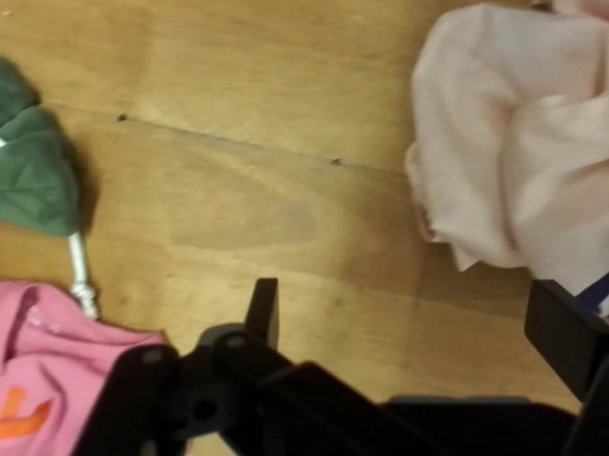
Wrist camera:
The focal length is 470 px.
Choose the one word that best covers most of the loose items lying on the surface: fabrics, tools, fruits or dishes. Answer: Fabrics
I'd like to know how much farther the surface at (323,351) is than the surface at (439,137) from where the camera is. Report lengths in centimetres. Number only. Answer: 5.7
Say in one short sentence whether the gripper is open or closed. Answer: The gripper is open.
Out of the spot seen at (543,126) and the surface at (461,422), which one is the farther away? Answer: spot seen at (543,126)
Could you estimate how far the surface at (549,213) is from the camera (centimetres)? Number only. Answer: 21.3
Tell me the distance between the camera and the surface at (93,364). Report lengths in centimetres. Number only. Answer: 30.3
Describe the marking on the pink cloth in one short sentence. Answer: The pink cloth has an orange marking on it.
